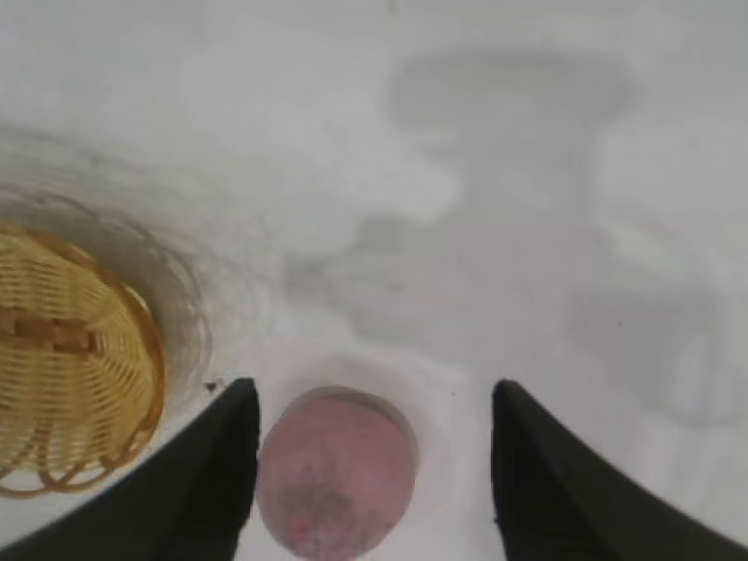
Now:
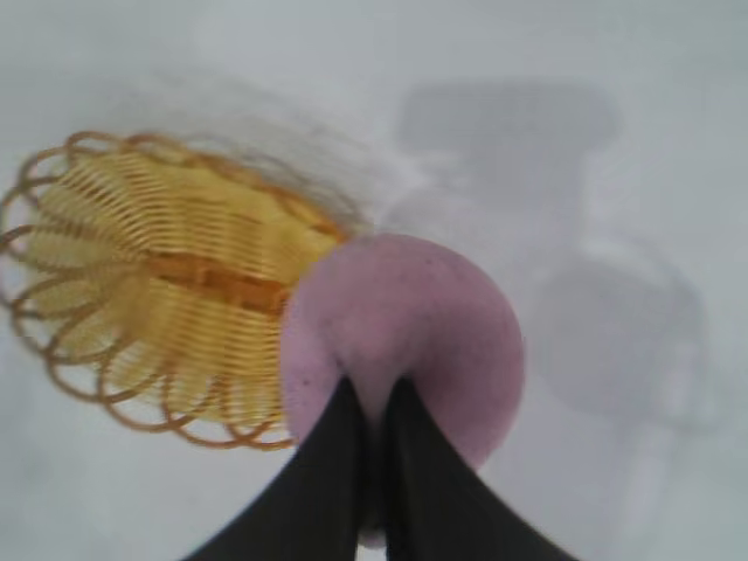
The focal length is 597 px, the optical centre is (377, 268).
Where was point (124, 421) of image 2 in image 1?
out of view
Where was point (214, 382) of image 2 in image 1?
[35, 430]
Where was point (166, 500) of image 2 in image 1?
out of view
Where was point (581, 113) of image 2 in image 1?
[337, 109]
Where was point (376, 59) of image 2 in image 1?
[139, 84]
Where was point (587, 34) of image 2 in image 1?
[327, 30]
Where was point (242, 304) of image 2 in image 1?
[53, 348]
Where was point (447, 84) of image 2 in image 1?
[208, 99]
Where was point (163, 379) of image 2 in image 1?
out of view
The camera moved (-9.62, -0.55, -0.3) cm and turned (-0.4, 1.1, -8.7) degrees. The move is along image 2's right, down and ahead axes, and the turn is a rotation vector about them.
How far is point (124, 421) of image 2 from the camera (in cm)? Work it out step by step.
Match in image 1: out of view, so can't triangulate
Depth by eye ≈ 31.2 cm
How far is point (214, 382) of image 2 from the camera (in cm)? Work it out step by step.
Match in image 1: (35, 430)
Lens distortion: small
Without the rotation = (35, 430) rotated by (0.4, -1.1, 8.7) degrees = (0, 372)
Disparity in x = 0 − 214 = -214 px
Pixels from centre = 0 − 377 = -377 px
Depth = (focal length × move right − pixels from centre × move ahead) / disparity = (597 × (-9.62) − (-377) × (-0.3)) / (-214) = (-5743.14 − 113.1) / (-214) = -5856.24 / (-214) = 27.4 cm
